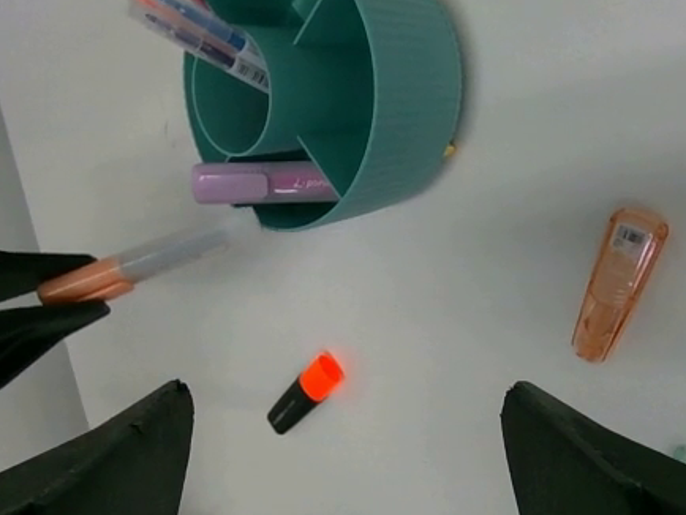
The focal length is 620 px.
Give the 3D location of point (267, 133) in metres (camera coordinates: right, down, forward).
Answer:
(-0.036, -0.059, 0.305)

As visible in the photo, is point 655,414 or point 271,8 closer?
point 655,414

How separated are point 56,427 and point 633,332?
0.815 metres

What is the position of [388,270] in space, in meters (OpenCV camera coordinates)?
(0.031, 0.010, 0.425)

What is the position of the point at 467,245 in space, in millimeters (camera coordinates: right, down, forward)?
(75, -7, 379)

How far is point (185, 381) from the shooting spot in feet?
2.099

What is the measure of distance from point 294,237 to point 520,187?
0.630ft

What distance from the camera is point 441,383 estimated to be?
41.3 cm

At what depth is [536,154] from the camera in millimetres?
337

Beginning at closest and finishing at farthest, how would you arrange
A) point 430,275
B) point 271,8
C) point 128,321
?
point 271,8, point 430,275, point 128,321

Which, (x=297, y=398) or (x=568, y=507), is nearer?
(x=568, y=507)

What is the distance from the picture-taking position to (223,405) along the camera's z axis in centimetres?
60.0

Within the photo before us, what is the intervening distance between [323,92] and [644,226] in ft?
0.558

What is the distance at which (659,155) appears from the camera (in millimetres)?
296

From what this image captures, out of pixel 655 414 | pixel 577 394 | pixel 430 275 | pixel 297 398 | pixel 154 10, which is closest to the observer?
pixel 154 10

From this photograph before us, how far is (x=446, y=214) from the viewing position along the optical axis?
38.4 cm

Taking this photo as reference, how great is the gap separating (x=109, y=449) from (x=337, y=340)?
1.237 feet

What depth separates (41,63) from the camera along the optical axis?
0.695 metres

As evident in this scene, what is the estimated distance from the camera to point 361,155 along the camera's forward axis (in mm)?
337

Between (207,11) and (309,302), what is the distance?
0.823 ft

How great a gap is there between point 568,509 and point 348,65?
10.75 inches

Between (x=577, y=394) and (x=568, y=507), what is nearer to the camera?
(x=568, y=507)

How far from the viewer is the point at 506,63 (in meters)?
0.339
